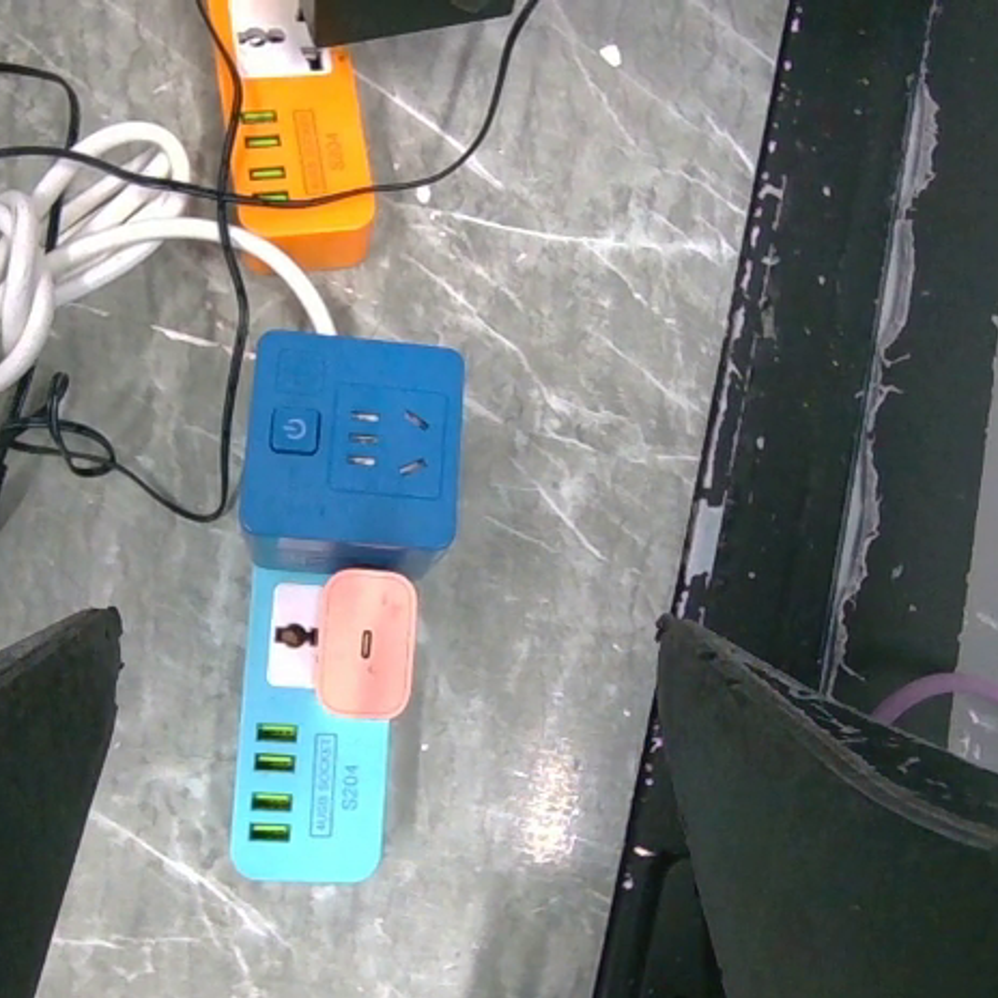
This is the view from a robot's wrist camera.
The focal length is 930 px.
Turn the image a quarter turn anticlockwise: which of the teal power strip at <308, 751> or the orange power strip at <302, 145> is then nearer the left-hand edge?
the orange power strip

When the teal power strip at <308, 751> is dragged toward the photo's centre, which side of it trails, left or right?
left

Which half of the photo should I crop off to remove the orange power strip at <302, 145>, right or left?
left

